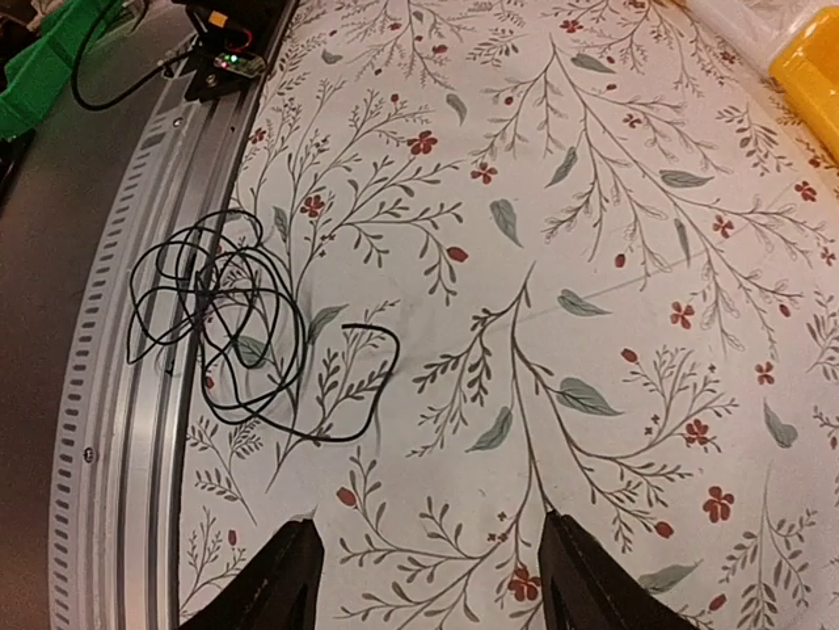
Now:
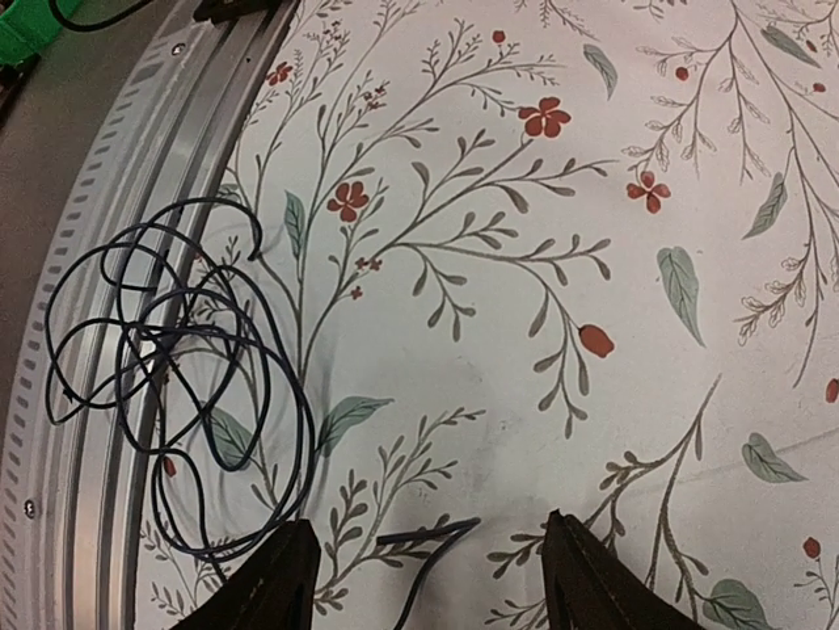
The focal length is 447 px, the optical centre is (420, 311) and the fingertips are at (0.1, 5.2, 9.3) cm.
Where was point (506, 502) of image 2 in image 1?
[418, 346]
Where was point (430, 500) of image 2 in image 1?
[375, 354]
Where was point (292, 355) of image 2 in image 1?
[288, 293]
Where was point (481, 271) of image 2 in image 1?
[390, 230]
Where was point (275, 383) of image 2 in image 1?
[280, 309]
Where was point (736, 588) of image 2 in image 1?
[577, 383]
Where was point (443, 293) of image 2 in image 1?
[371, 245]
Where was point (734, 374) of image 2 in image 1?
[545, 259]
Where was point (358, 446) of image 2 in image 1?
[331, 334]
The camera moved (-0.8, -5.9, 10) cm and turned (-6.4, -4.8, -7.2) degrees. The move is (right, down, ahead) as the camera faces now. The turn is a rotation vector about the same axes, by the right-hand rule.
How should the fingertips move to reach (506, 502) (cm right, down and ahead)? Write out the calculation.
Same point in image 1: (418, 346)
Lens distortion: noticeable, but triangulation still works here
Without the rotation = (418, 346) rotated by (6.4, 4.8, 7.2) degrees = (454, 298)
Shift in y = 298 − 502 = -204 px
Pixels from centre = 298 − 311 = -13 px
Depth = (focal length × move down − pixels from centre × move ahead) ÷ shift = (447 × (-5.9) − (-13) × 10) ÷ (-204) = (-2637.3 − (-130)) ÷ (-204) = -2507.3 ÷ (-204) = 12.3 cm
Right of the camera ≈ 2.5 cm
Down from the camera ≈ 5.6 cm
From the fingertips = (right, down, depth) − fingertips = (2.5, 5.6, 12.3) − (0.1, 5.2, 9.3) = (2.4, 0.4, 3.0) cm
Between the fingers? no
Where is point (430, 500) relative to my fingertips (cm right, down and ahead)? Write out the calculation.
Same point in image 1: (375, 354)
Lens distortion: small
Without the rotation = (375, 354) rotated by (6.4, 4.8, 7.2) degrees = (411, 300)
Shift in y = 300 − 500 = -200 px
Pixels from centre = 300 − 311 = -11 px
Depth = (focal length × move down − pixels from centre × move ahead) ÷ shift = (447 × (-5.9) − (-11) × 10) ÷ (-200) = (-2637.3 − (-110)) ÷ (-200) = -2527.3 ÷ (-200) = 12.6 cm
Right of the camera ≈ 0.3 cm
Down from the camera ≈ 5.7 cm
From the fingertips = (right, down, depth) − fingertips = (0.3, 5.7, 12.6) − (0.1, 5.2, 9.3) = (0.2, 0.5, 3.3) cm
Between the fingers? no
